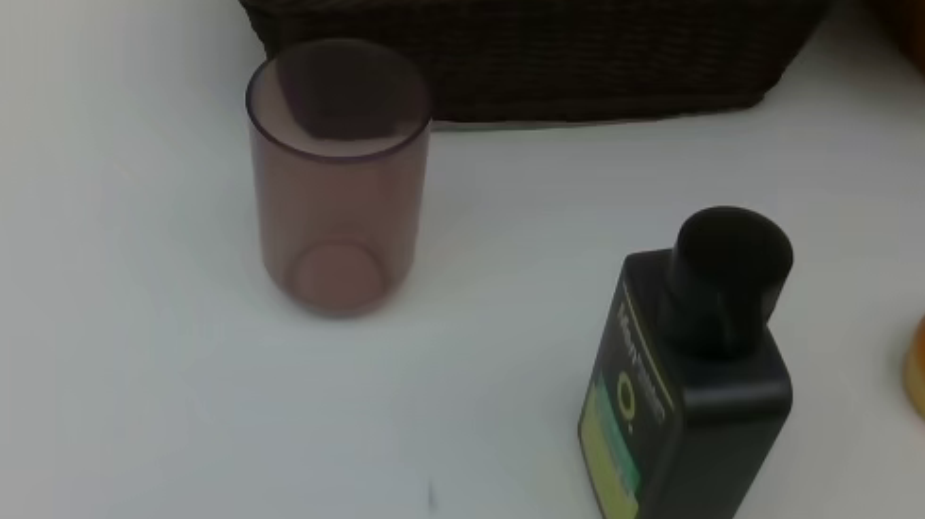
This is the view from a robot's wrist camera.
Camera distance of the cup at column 338, row 174? Roughly is fine. Use a full sentence.
From the viewpoint of this photo, the cup at column 338, row 174 is 402 millimetres away.

I need the length of the cup at column 338, row 174. Roughly is fine. Use a full sentence.
The longest side of the cup at column 338, row 174 is approximately 110 millimetres.

Quick check: width of the cup at column 338, row 174? Roughly is fine. Use a full sentence.
The true width of the cup at column 338, row 174 is 63 millimetres.

